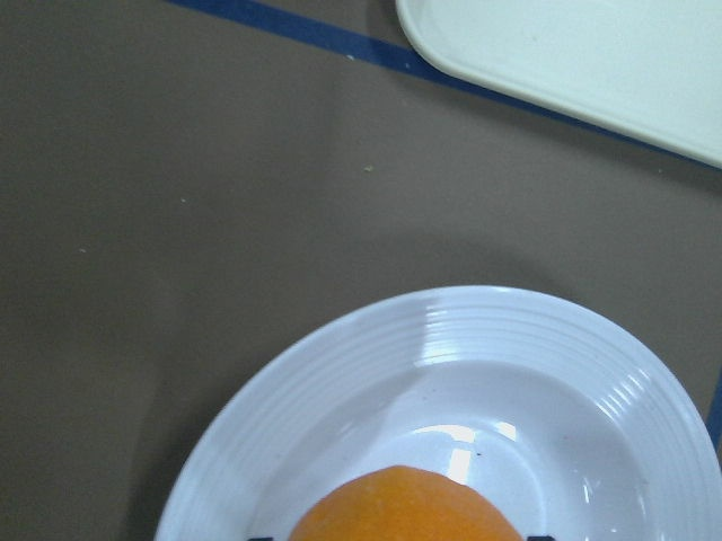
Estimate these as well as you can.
The distance between the camera and the point at 315,469 comes out to 0.20 metres.
Along the camera's viewing axis, the point at 602,452 is 0.21 metres out.
From the lens, the point at 108,194 is about 0.20 metres away.
The camera is separated from the point at 218,227 by 0.20 metres.
The distance between the camera and the point at 31,100 comes out to 0.19 metres.
The segment joining the point at 280,168 and the point at 218,227 has a length of 0.03 metres.
